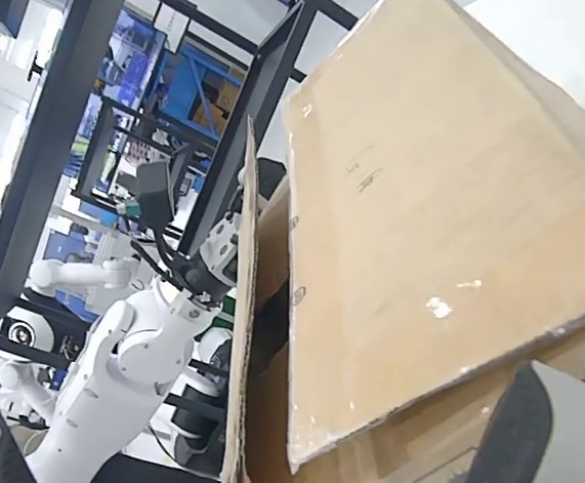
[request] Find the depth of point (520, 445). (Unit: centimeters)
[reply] 8.2 centimeters
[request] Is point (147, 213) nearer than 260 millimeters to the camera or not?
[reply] no
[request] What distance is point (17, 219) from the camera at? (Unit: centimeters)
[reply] 82.5 centimeters
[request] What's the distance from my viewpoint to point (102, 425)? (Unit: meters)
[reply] 0.531 meters
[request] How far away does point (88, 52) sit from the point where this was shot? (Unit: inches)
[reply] 37.1 inches
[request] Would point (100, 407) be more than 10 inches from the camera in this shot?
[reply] yes
